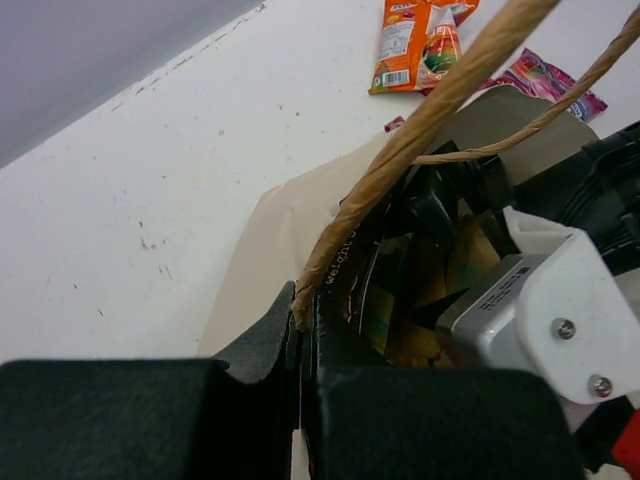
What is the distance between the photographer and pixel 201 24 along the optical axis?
604 millimetres

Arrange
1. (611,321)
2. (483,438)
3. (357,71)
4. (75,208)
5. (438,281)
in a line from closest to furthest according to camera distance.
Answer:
1. (483,438)
2. (611,321)
3. (438,281)
4. (75,208)
5. (357,71)

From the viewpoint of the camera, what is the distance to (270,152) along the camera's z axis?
1.717ft

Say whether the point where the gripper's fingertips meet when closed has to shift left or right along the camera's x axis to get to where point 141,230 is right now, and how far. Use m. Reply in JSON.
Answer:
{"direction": "left", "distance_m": 0.227}

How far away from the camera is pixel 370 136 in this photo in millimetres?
526

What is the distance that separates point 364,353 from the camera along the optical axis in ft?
0.291

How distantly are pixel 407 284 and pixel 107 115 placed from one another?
19.99 inches

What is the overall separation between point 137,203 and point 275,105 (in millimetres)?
230

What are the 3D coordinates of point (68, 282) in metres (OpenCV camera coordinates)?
(-0.318, 0.048, 0.475)

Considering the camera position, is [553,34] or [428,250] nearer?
[428,250]

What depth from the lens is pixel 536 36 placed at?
1.865 feet

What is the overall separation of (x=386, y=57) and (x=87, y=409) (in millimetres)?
583

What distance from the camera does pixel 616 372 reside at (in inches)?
4.11

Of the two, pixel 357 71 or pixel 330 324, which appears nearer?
pixel 330 324

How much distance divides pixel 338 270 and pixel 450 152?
0.294 feet

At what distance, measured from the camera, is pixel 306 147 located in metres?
0.524

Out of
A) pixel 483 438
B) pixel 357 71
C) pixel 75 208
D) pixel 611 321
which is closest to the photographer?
pixel 483 438

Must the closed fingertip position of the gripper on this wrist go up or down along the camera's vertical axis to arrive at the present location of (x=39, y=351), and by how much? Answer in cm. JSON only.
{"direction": "down", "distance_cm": 10.2}

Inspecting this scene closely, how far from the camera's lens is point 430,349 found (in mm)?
264

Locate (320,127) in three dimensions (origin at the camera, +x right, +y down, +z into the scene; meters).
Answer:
(-0.008, -0.158, 0.534)

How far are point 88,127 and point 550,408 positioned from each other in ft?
2.148

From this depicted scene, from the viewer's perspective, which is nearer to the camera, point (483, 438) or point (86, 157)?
point (483, 438)

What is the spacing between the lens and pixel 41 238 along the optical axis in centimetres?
49.6

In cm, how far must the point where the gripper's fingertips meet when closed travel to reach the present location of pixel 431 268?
15.6

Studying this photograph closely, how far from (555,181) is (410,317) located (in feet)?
0.456

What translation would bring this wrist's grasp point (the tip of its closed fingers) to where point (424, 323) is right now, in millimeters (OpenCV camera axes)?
(70, 26, 96)

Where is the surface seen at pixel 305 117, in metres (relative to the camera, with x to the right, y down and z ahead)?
(-0.029, -0.174, 0.540)
